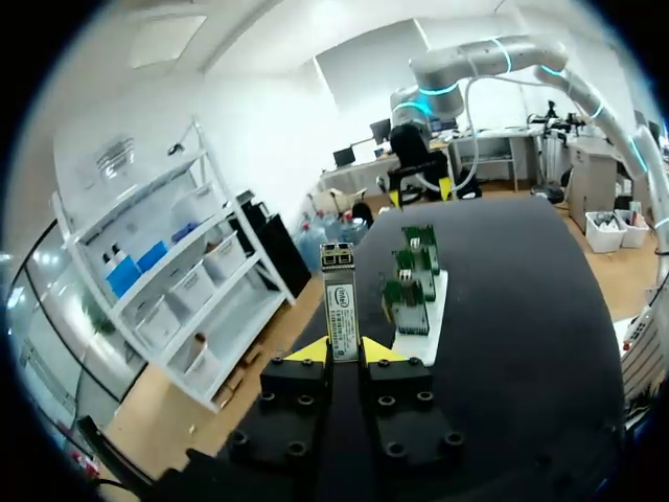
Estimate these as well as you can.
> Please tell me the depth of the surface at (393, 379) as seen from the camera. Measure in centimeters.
Around 7.2 cm.
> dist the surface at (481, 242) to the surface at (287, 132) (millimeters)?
Around 2695 mm.
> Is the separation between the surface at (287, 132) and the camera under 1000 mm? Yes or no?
no
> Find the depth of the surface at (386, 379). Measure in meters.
Somewhere near 0.072 m.
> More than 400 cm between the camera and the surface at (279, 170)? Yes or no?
no
